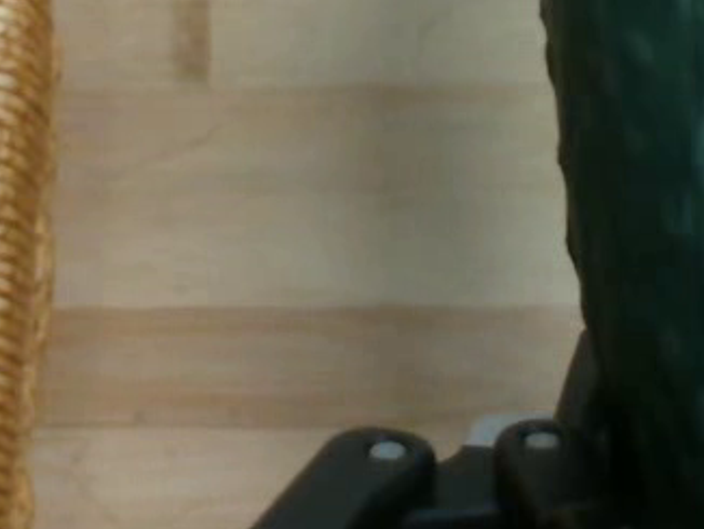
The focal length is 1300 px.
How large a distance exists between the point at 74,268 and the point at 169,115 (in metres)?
0.038

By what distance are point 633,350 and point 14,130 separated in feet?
0.406

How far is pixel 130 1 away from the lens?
0.293 metres

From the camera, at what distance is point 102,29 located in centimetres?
29.3

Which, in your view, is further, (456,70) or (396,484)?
(456,70)

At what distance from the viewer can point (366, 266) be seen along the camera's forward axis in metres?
0.274

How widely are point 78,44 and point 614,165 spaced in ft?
0.610

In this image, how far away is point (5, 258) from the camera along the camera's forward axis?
0.216m

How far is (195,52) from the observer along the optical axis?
0.288 m

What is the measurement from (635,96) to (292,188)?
0.510 feet

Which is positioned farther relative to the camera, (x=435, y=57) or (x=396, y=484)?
(x=435, y=57)

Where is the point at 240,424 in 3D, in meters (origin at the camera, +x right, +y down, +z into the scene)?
(-0.022, 0.032, 0.272)

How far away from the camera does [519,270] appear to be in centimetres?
26.8

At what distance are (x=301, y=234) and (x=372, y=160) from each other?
22 mm

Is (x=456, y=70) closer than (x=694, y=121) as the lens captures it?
No

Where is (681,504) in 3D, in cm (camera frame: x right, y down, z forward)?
(3.4, 2.5, 13.4)

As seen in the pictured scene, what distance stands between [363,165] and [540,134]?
38mm

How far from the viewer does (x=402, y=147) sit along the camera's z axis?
27.7 centimetres

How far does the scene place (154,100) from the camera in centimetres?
28.8

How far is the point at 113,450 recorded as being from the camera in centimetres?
27.6

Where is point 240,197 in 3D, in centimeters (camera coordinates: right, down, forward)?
(-2.4, -1.4, 28.1)
